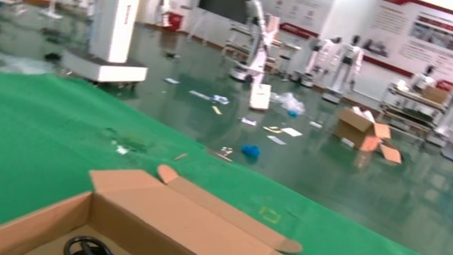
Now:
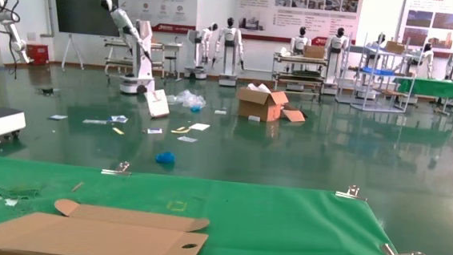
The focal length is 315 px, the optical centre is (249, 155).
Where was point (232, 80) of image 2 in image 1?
[336, 97]
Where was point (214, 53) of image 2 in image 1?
[328, 65]
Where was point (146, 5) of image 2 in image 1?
[280, 2]
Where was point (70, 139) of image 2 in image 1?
[174, 104]
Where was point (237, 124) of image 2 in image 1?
[326, 141]
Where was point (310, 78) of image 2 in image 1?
[420, 121]
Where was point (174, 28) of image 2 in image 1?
[297, 30]
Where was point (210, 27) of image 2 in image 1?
[334, 39]
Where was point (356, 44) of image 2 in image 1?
out of view
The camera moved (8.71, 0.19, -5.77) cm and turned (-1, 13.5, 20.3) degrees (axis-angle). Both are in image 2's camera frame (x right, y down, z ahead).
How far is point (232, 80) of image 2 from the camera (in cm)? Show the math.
In image 1: (336, 97)
Lens distortion: small
Without the rotation = (336, 97) rotated by (1, -13.5, -20.3) degrees = (236, 80)
Shift in x = 236 − 232 = 4 px, too small to triangulate
Depth ≈ 665.8 cm
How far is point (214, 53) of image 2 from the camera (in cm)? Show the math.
In image 1: (328, 65)
Lens distortion: small
Without the rotation = (328, 65) rotated by (1, -13.5, -20.3) degrees = (218, 52)
Shift in x = 218 − 214 = 4 px, too small to triangulate
Depth ≈ 665.3 cm
